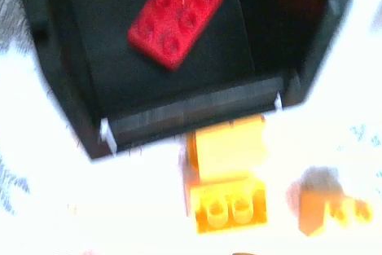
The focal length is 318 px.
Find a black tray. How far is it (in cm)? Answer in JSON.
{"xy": [193, 112], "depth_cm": 16.0}
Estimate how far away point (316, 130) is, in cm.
21.4
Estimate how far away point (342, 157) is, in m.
0.218
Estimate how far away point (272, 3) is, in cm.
15.6
